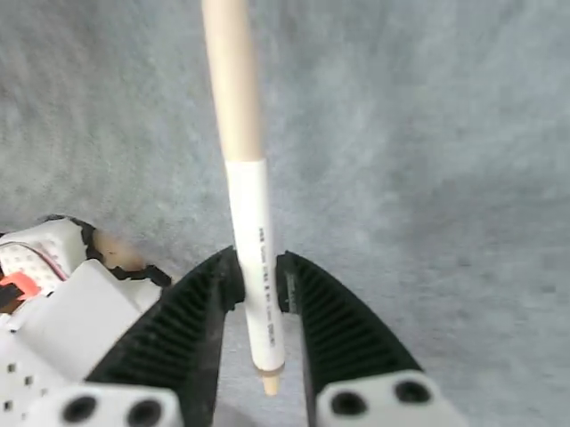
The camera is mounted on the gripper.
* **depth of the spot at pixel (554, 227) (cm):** 14.6
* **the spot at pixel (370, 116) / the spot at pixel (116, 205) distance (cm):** 13.5
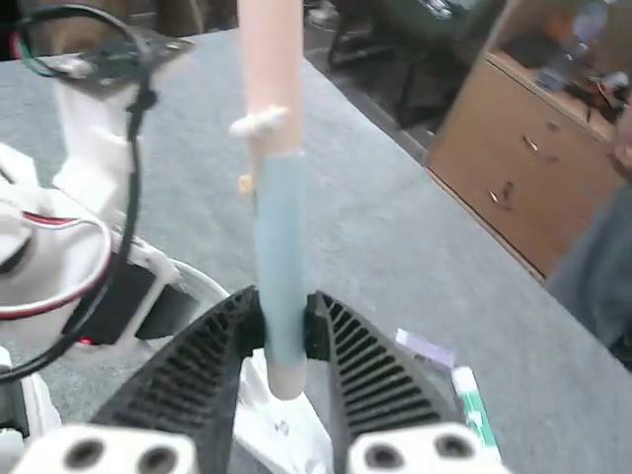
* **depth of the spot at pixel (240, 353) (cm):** 11.0
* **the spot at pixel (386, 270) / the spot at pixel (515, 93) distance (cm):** 92.0
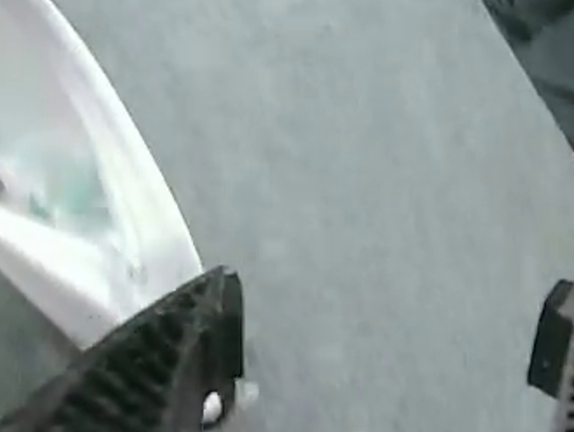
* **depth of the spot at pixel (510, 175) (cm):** 50.1
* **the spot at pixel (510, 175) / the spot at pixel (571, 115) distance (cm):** 43.3
